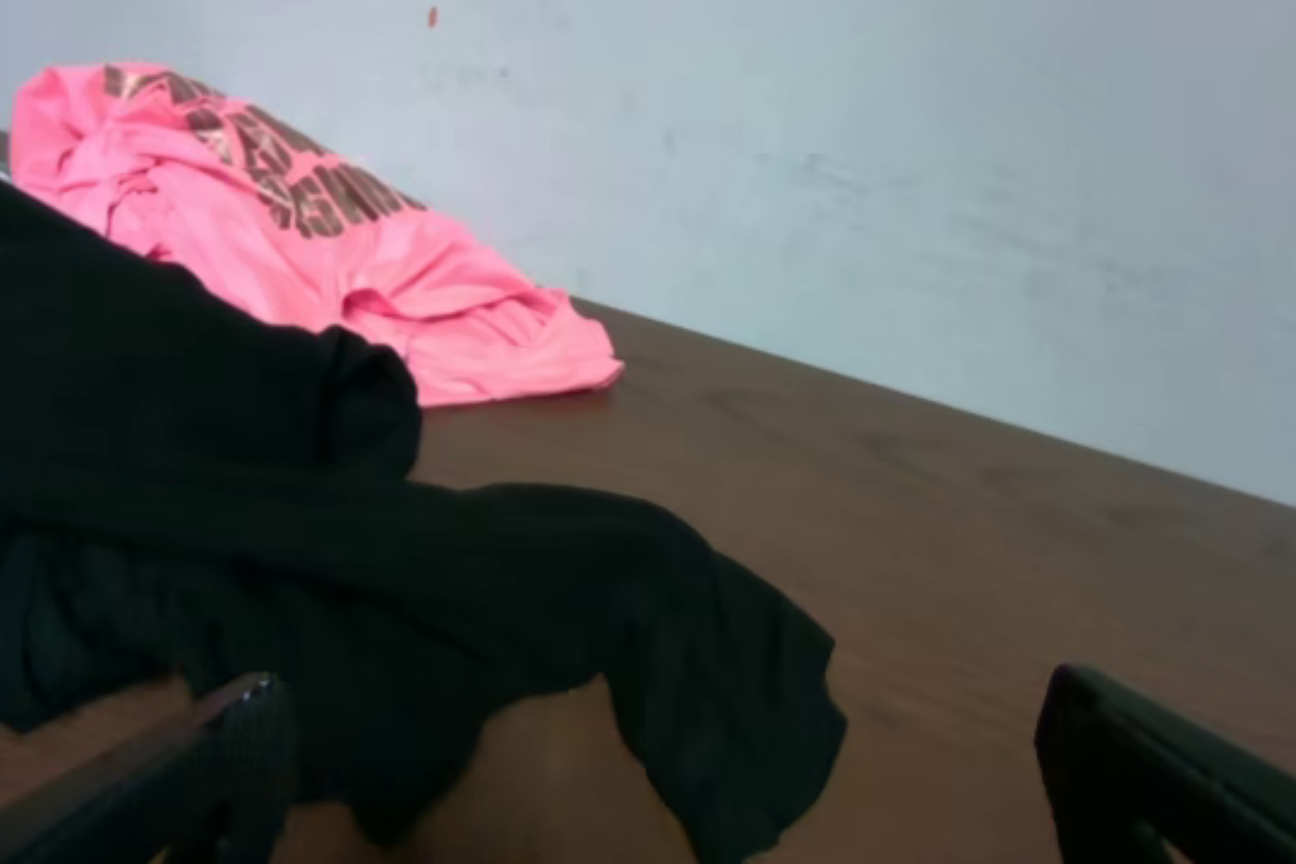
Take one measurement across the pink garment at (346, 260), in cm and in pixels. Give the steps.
Real span ≈ 39.4 cm
Edges: (25, 87), (583, 388)
Span in the image = sqrt((583 - 25)^2 + (388 - 87)^2) = 634 px
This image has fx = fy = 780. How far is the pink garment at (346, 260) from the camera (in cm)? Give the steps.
Distance from the camera = focal length * real span / span in the image = 780 * 39.4 / 634 = 48.5 cm
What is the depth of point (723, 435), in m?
0.495
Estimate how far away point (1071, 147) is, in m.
0.539
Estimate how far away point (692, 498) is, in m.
0.426
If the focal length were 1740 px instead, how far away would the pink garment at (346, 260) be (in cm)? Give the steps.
Distance from the camera = focal length * real span / span in the image = 1740 * 39.4 / 634 = 108.1 cm
